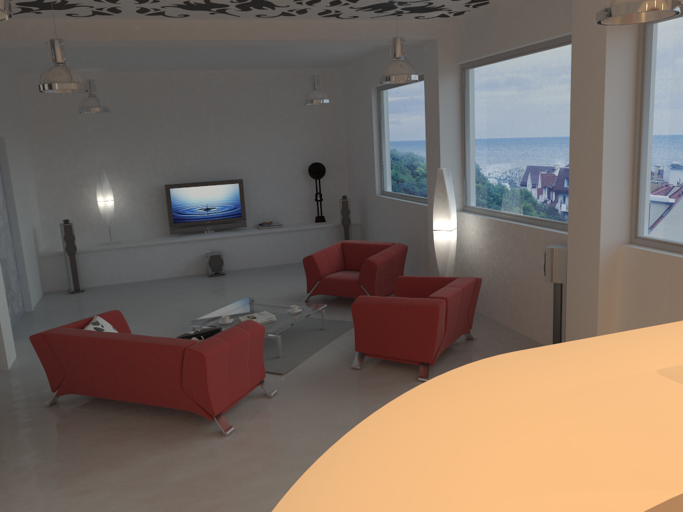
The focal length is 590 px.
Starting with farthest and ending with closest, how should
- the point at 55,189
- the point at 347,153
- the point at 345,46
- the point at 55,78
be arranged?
the point at 347,153 > the point at 55,189 > the point at 345,46 > the point at 55,78

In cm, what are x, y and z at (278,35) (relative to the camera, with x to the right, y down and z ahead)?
(-69, -243, 651)

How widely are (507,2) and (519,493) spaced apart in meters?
6.13

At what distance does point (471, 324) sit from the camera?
6195mm

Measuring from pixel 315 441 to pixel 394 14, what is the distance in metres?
4.62

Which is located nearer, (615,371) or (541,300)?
(615,371)

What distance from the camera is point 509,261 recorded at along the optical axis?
256 inches

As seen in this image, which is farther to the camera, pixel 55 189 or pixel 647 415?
pixel 55 189

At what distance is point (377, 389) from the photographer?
206 inches

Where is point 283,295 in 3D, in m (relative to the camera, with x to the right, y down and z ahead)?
(-0.84, 0.57, 8.64)

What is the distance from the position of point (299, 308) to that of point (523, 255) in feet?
8.40

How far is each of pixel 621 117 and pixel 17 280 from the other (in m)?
7.80

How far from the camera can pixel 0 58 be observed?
7.94 meters

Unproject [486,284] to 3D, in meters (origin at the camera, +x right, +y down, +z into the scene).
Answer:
(1.72, 0.34, 7.03)

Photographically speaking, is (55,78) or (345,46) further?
(345,46)

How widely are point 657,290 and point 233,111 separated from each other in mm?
8019

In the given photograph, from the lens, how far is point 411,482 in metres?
0.95

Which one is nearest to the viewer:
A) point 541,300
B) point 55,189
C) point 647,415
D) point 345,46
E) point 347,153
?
point 647,415

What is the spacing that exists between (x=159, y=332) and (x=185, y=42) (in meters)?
3.38

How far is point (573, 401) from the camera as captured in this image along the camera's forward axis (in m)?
1.01

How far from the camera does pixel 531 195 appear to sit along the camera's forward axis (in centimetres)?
622

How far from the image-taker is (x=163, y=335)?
7079mm

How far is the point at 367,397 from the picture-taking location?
510 cm
